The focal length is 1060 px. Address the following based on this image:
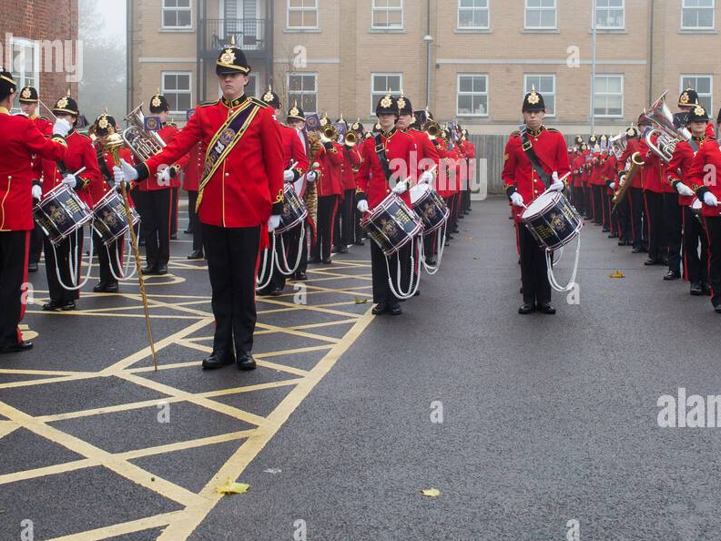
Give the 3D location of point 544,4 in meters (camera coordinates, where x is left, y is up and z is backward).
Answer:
(-7.63, 11.04, -43.01)

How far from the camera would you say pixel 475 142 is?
42.1 m

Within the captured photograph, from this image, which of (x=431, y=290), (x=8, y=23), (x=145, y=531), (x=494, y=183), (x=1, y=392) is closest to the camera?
(x=145, y=531)

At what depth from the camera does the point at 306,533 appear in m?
4.46

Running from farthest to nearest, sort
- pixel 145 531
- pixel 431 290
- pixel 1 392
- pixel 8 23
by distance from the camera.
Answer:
pixel 8 23 → pixel 431 290 → pixel 1 392 → pixel 145 531

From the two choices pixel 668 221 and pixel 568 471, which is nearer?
pixel 568 471

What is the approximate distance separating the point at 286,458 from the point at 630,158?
12896 mm

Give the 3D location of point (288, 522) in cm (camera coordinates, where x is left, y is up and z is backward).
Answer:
(30, -107, -460)

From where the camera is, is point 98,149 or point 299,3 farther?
point 299,3

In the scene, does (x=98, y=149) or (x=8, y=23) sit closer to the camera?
(x=98, y=149)

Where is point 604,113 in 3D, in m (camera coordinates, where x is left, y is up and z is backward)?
(-10.07, 6.47, -42.80)

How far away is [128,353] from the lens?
8.42 metres

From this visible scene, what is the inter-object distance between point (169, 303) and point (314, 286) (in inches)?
88.0

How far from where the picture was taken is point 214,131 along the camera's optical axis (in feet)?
26.0

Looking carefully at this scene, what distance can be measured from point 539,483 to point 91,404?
3.04 meters

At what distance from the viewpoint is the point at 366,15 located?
144 feet

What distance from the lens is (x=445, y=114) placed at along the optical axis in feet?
143

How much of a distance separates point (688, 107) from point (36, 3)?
1730cm

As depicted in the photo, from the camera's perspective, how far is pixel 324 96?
4470 cm

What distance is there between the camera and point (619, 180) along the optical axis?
64.3ft

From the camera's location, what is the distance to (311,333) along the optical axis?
945cm

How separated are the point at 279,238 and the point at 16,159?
449 cm

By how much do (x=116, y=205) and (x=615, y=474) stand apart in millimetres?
7731
